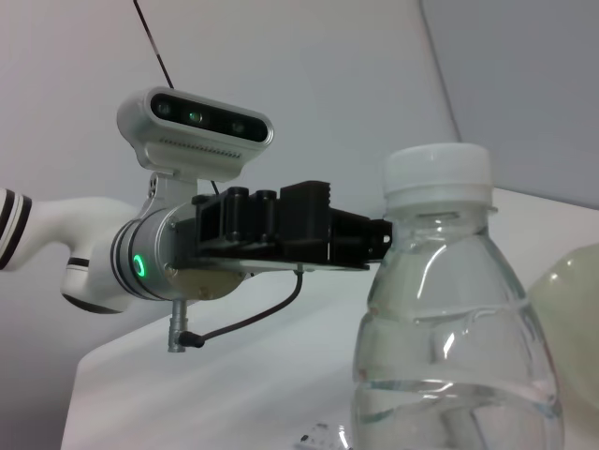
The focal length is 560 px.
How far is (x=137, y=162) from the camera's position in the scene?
752 millimetres

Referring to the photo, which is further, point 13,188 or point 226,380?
point 13,188

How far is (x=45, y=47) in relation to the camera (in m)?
0.70

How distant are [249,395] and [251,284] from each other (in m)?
0.27

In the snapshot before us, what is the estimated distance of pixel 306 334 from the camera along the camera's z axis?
0.58 metres

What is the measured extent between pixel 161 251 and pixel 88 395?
415mm

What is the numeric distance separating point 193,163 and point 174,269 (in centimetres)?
8.6

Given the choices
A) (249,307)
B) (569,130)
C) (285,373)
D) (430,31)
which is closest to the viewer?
(285,373)

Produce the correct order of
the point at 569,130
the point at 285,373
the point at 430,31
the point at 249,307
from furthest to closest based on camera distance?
the point at 430,31 → the point at 249,307 → the point at 569,130 → the point at 285,373

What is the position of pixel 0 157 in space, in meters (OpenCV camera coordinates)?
(-0.374, -0.084, 0.701)

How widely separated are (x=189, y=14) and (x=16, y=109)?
0.797ft

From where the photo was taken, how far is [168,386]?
57.6 cm

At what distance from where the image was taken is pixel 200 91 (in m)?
0.76

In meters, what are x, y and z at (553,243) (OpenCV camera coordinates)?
(0.252, 0.017, 0.581)

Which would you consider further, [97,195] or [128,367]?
[97,195]

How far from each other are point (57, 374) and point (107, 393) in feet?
0.62

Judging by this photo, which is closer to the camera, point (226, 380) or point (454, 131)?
point (226, 380)

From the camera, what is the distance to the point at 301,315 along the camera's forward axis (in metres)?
0.62

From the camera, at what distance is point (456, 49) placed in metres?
0.74

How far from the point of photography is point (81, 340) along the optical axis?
76.0 centimetres

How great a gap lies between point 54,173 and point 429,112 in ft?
1.68

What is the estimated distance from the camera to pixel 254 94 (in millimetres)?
765

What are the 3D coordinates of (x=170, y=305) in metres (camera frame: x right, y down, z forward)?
(-0.187, 0.109, 0.789)
